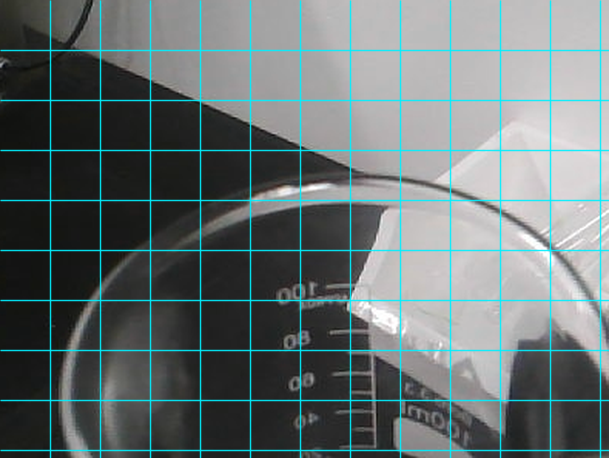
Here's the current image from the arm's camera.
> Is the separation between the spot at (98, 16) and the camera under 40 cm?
No
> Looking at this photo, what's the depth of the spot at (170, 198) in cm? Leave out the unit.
77.3
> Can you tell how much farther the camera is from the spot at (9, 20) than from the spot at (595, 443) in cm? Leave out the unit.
77.5
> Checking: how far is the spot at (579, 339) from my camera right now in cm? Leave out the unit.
9.8
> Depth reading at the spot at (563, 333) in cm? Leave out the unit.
10.1
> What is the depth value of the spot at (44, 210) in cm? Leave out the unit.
74.8
